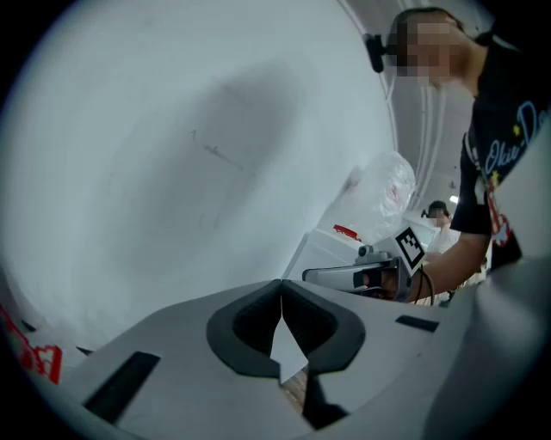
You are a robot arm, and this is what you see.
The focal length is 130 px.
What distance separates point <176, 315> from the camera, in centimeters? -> I'd estimate 4.9 centimeters.
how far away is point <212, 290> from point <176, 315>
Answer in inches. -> That's roughly 14.6 inches.
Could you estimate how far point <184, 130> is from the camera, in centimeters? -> Close to 18.9 centimeters.
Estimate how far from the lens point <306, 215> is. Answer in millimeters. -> Point <306, 215> sits about 482 millimeters away.
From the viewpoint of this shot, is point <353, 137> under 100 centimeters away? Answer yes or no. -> Yes.
